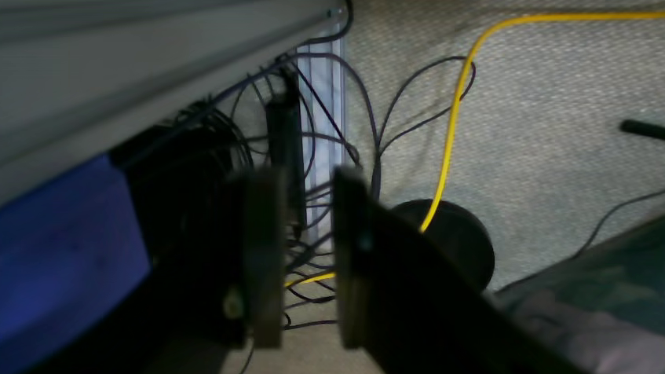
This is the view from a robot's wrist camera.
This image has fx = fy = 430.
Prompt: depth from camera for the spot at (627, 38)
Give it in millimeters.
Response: 565 millimeters.

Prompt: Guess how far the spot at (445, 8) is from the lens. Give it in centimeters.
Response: It's about 59.0 centimeters away.

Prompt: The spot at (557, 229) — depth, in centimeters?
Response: About 69.2 centimeters.

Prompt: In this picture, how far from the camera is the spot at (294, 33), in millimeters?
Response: Close to 395 millimeters.

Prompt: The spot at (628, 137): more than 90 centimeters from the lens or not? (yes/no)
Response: no

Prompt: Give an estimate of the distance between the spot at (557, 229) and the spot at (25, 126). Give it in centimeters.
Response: I get 72.3 centimeters.

